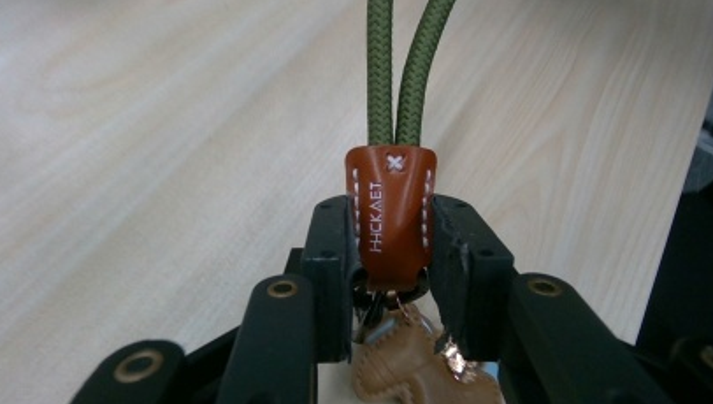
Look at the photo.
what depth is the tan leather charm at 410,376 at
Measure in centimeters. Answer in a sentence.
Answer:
In camera coordinates, the tan leather charm at 410,376 has a depth of 9.2 cm.
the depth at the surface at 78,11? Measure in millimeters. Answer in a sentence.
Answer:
From where the picture was taken, the surface at 78,11 is about 179 mm away.
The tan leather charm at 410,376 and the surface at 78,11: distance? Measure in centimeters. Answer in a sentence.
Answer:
A straight line from the tan leather charm at 410,376 to the surface at 78,11 would be 21.3 cm long.
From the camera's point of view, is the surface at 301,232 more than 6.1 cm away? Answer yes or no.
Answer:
Yes.
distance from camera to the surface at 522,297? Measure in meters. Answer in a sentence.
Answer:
From the lens, the surface at 522,297 is about 0.067 m away.
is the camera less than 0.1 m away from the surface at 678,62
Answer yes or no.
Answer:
No.
